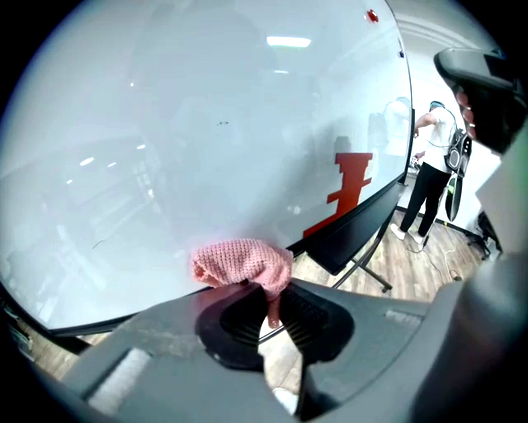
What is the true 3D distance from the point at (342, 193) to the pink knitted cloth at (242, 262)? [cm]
13.6cm

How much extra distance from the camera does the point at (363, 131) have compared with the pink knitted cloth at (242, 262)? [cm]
2.2cm

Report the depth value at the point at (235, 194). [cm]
7.6cm

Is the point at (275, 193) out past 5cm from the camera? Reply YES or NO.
YES

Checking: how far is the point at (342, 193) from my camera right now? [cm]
13.7cm

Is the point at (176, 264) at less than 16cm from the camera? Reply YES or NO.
YES

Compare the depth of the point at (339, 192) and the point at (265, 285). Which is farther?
The point at (339, 192)

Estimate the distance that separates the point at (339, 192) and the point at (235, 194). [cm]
12.0cm

